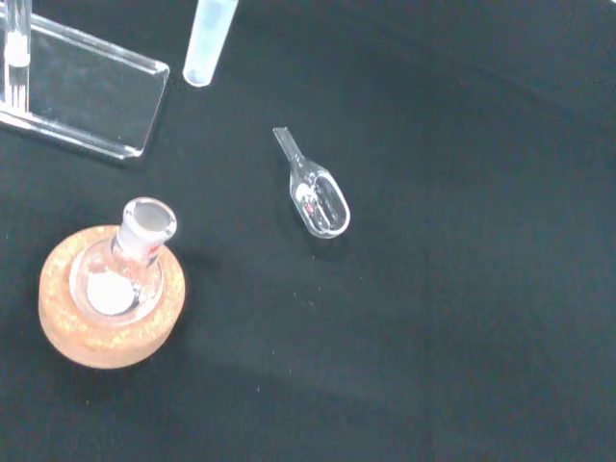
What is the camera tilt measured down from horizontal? 51 degrees.
